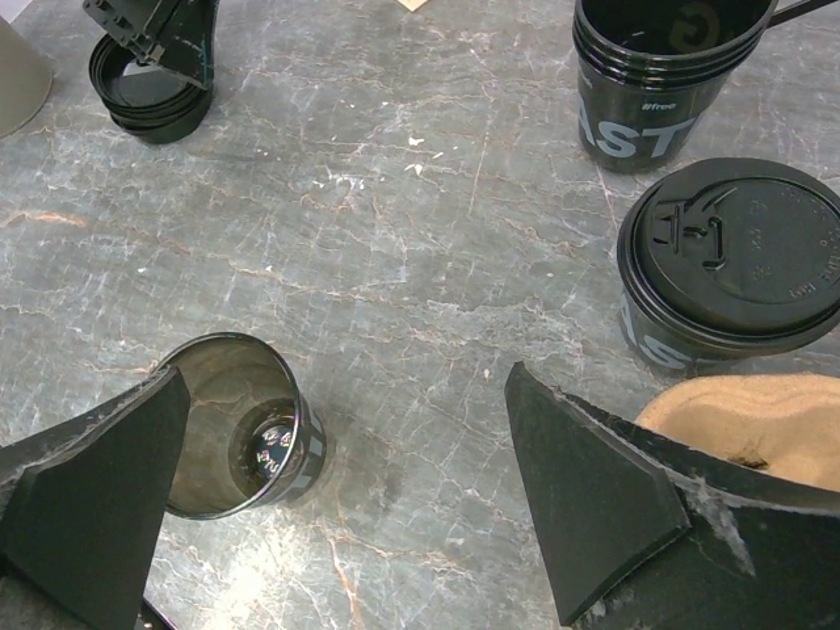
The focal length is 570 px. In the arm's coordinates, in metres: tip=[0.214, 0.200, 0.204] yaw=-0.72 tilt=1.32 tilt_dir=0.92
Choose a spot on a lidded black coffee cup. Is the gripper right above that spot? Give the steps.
Lidded black coffee cup: pixel (740, 256)
Spot straight below the gripper: (433, 485)
Gap right in the image ≈ 0.142 m
Gap up in the image ≈ 0.071 m
Image right, in the arm's axes = (cos(yaw), sin(yaw)) = (cos(-0.72), sin(-0.72)) = (0.752, -0.659)
Image up, in the arm's axes = (-sin(yaw), cos(yaw)) = (0.659, 0.752)
Move = gap right × image right + gap up × image up = 0.142 × (0.752, -0.659) + 0.071 × (0.659, 0.752) = (0.154, -0.040) m
New position = tip + move = (0.214, 0.200) + (0.154, -0.040) = (0.368, 0.160) m
Distance to move = √(0.154² + (-0.040)²) = 0.159 m
Lined up (within 0.02 m)? 0.159 ≥ 0.02, so no
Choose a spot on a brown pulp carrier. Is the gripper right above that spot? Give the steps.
Brown pulp carrier: pixel (807, 427)
Spot straight below the gripper: (433, 485)
Gap right in the image ≈ 0.164 m
Gap up in the image ≈ 0.009 m
Image right, in the arm's axes = (cos(yaw), sin(yaw)) = (cos(-0.72), sin(-0.72)) = (0.752, -0.659)
Image up, in the arm's axes = (-sin(yaw), cos(yaw)) = (0.659, 0.752)
Move = gap right × image right + gap up × image up = 0.164 × (0.752, -0.659) + 0.009 × (0.659, 0.752) = (0.129, -0.101) m
New position = tip + move = (0.214, 0.200) + (0.129, -0.101) = (0.343, 0.099) m
Distance to move = √(0.129² + (-0.101)²) = 0.164 m
Lined up (within 0.02 m)? 0.164 ≥ 0.02, so no
